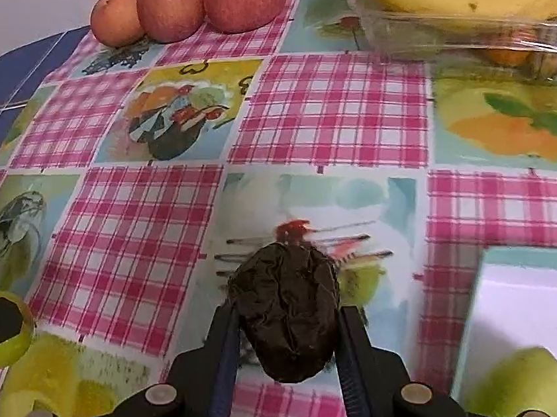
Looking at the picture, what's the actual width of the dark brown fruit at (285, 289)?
0.031 m

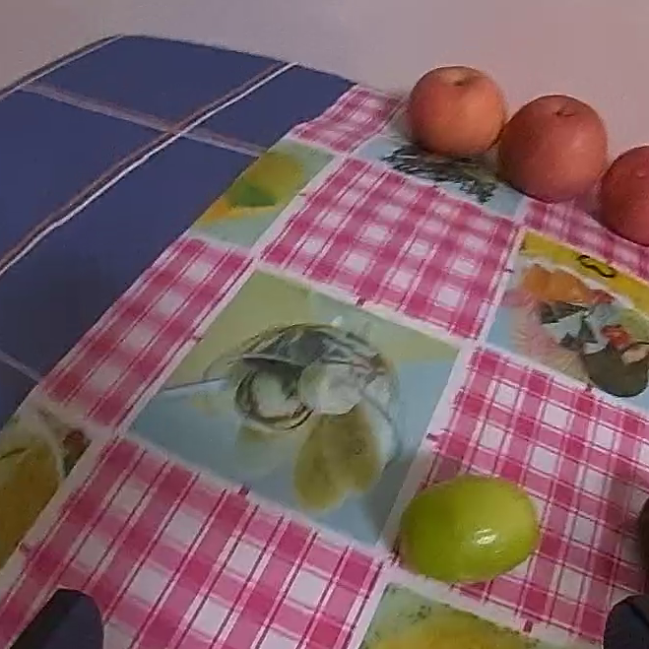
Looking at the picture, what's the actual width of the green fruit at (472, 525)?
0.049 m

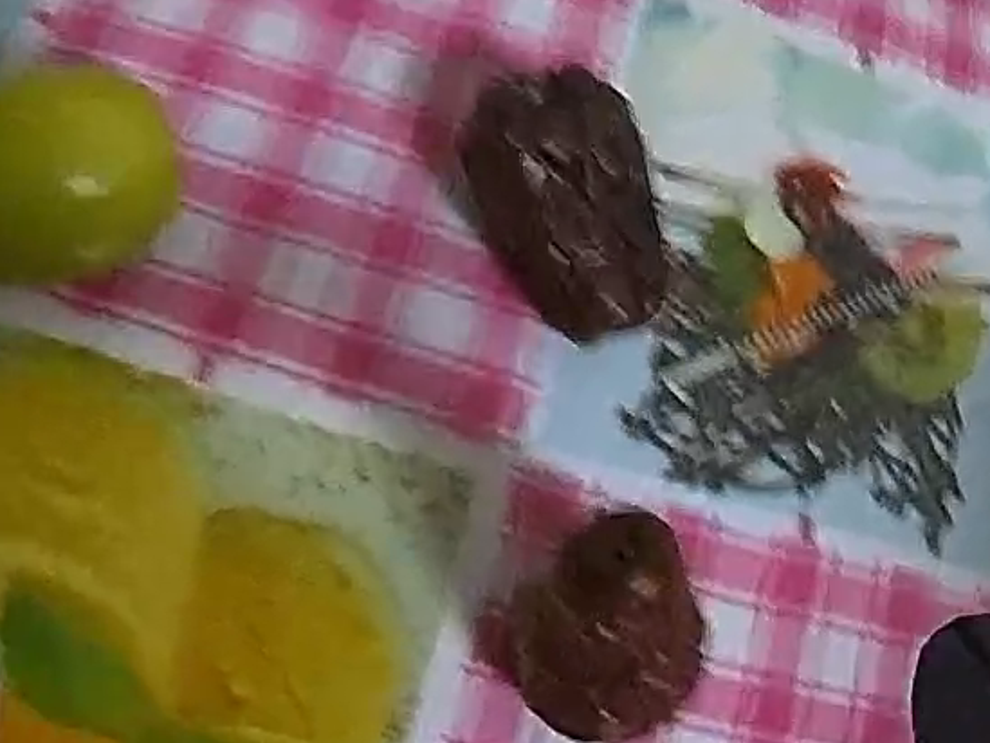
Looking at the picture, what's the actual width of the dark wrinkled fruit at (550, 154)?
0.034 m

